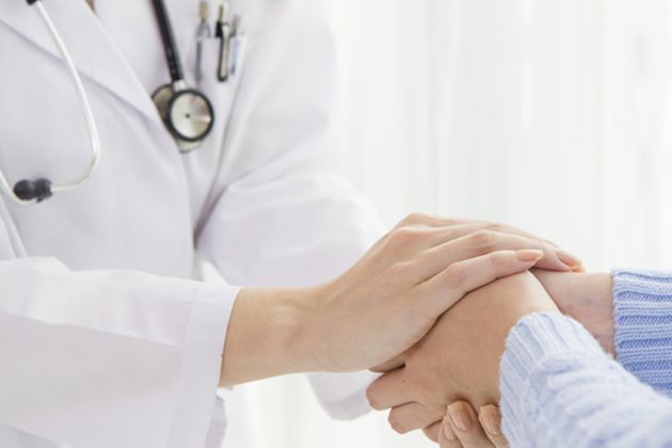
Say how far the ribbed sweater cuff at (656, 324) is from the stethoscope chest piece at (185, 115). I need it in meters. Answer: 0.37 m.
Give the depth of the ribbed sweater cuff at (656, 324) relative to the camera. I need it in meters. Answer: 1.10 m.
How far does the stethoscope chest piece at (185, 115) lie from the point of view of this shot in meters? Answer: 1.22 m.
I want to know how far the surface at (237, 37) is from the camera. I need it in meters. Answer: 1.24 m.
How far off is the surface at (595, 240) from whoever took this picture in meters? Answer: 1.53 m.
